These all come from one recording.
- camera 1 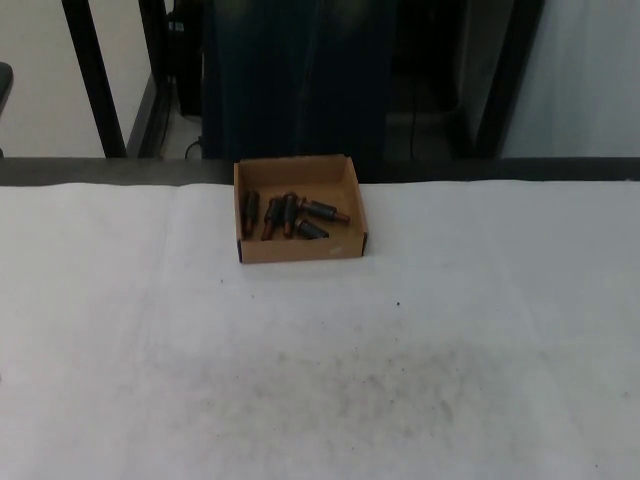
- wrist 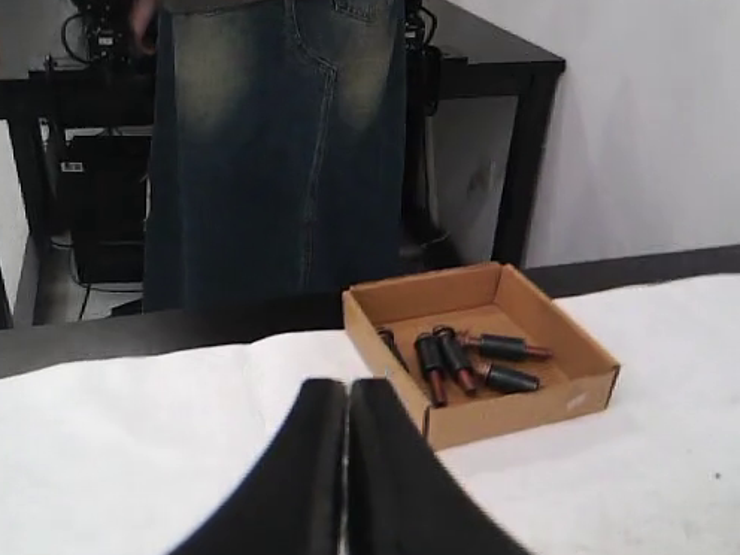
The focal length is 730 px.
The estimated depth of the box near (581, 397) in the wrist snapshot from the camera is 52.9 cm.
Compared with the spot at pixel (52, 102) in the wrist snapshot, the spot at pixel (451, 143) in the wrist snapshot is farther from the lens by 77.7 cm.
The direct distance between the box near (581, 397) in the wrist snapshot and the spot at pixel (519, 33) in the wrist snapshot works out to 129.1 cm.
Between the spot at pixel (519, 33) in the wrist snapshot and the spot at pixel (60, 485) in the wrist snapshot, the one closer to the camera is the spot at pixel (60, 485) in the wrist snapshot.
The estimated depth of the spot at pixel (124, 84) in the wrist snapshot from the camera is 124.3 cm.
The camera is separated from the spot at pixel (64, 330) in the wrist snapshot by 59.5 cm.
